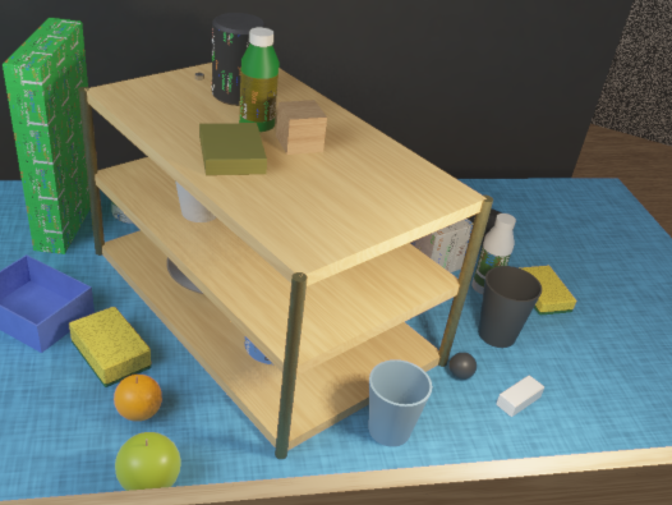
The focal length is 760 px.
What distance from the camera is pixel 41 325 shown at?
1.026 m

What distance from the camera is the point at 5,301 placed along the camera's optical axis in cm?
112.0

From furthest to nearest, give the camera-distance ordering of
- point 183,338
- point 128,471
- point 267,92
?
point 183,338
point 267,92
point 128,471

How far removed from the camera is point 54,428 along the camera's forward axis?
94.7cm

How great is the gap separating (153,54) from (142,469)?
2.974 ft

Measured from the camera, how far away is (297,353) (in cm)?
84.2

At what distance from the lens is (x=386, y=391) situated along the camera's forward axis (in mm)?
1005

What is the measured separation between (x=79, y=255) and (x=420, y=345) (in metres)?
0.571

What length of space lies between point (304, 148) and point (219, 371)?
32.4 cm

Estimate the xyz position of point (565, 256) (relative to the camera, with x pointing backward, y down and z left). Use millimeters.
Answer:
(-1384, 7, -416)

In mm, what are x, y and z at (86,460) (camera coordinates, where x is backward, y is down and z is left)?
(-914, 254, 305)

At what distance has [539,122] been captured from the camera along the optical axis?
1.742 meters

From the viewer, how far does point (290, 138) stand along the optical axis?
97.3 cm

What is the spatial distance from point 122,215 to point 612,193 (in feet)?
3.239

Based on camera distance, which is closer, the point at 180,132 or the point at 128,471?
the point at 128,471

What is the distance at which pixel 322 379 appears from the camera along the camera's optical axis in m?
1.045

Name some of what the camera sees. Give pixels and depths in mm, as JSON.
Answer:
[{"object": "cup", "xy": [504, 311], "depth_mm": 1112}, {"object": "cube", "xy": [300, 127], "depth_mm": 968}, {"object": "bottle", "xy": [259, 81], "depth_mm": 983}, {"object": "box", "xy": [233, 148], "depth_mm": 938}]
